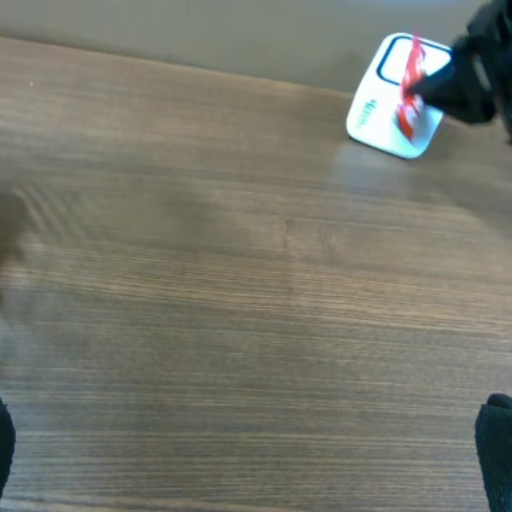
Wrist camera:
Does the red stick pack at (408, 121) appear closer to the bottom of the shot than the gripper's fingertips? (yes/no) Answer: No.
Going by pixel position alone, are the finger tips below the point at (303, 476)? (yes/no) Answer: No.
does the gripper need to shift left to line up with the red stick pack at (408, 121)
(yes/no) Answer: no
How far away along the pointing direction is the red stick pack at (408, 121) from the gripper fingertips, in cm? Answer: 40.9 centimeters ahead.
